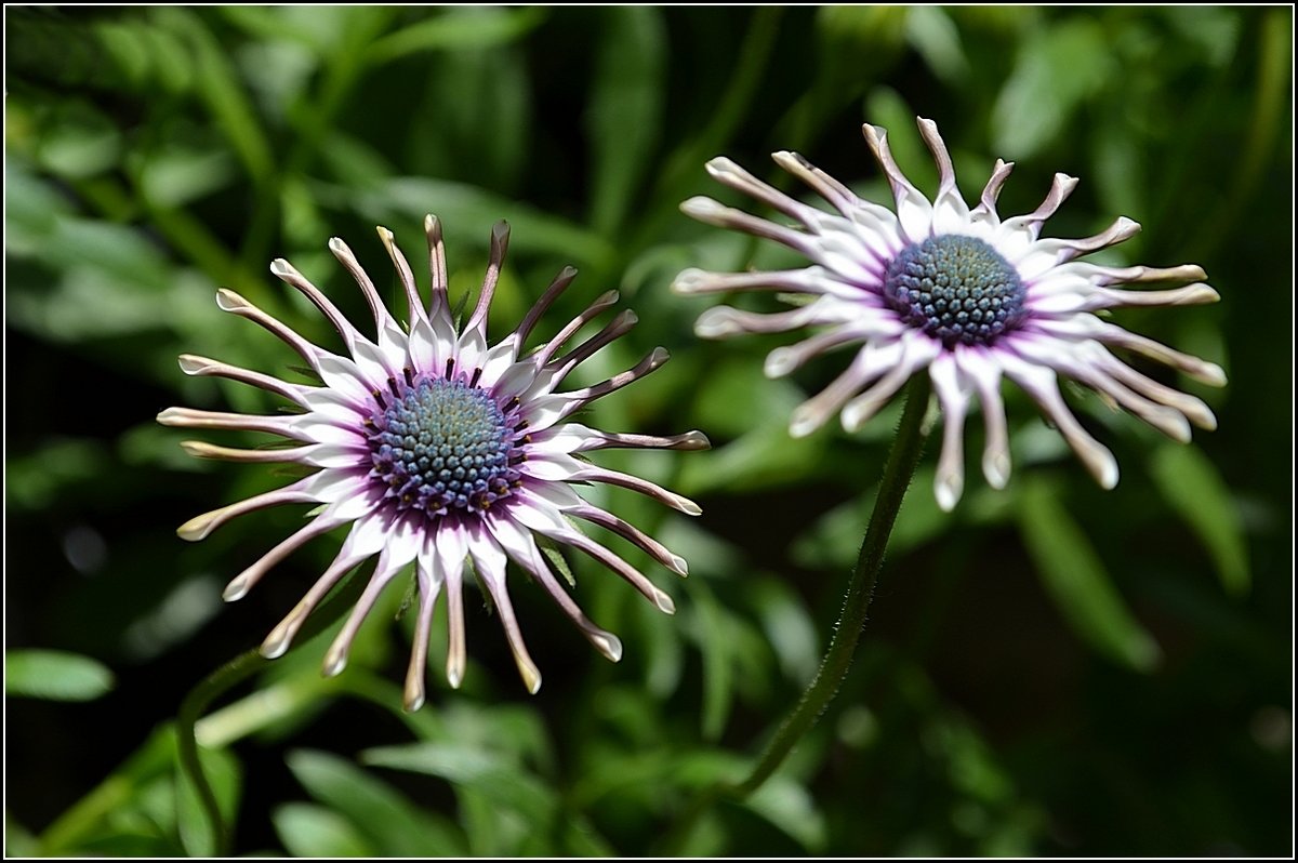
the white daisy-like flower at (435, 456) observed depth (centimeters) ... 20.4
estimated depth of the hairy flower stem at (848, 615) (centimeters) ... 20.7
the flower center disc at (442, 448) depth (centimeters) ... 20.5
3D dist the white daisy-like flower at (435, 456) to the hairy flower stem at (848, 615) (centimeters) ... 4.4
